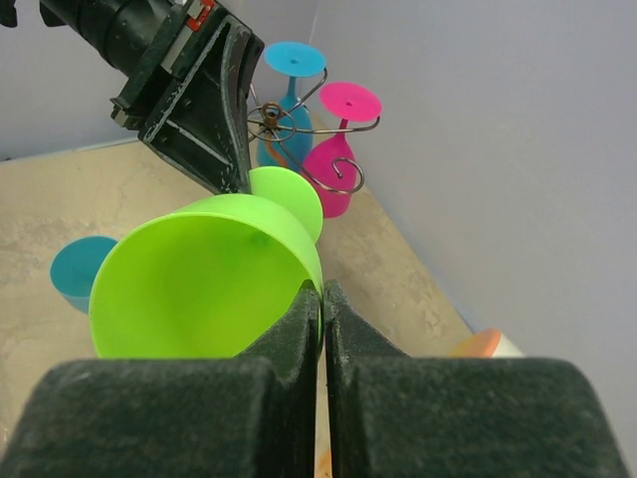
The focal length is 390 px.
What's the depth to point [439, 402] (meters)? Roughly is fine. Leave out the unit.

0.03

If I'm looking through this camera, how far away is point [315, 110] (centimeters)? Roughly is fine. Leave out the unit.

97

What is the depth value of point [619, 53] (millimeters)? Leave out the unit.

429

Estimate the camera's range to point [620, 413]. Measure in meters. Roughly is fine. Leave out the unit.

0.55

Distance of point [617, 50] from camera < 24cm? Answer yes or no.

no

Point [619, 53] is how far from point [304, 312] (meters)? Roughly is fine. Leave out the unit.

0.52

